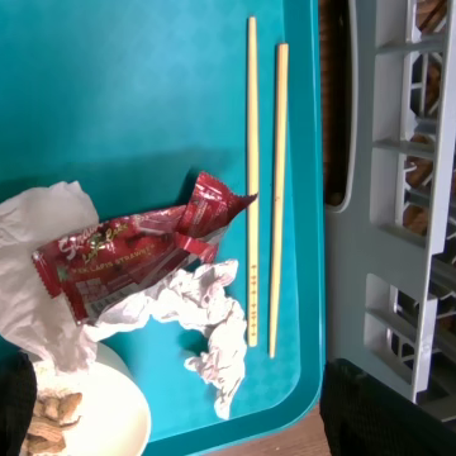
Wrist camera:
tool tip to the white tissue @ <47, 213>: 186 millimetres
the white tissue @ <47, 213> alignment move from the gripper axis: left: 82 millimetres, then down: 32 millimetres
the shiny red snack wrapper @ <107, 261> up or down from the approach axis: down
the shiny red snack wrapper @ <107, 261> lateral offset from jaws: left: 44 millimetres
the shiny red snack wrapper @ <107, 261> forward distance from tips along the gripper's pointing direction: 148 millimetres
